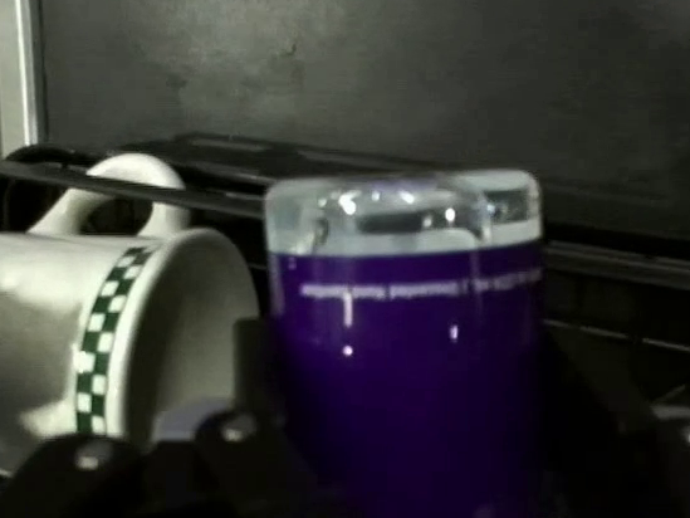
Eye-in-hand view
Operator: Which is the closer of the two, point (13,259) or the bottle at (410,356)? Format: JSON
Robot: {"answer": "bottle at (410,356)"}
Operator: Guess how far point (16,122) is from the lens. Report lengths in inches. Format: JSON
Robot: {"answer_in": 14.6}
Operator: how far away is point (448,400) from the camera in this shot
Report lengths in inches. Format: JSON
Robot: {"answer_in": 5.7}
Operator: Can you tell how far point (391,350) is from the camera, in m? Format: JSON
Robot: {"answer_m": 0.143}
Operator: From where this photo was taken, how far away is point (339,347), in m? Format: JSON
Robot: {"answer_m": 0.146}
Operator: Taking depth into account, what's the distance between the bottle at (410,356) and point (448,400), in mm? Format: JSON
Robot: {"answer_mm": 9}
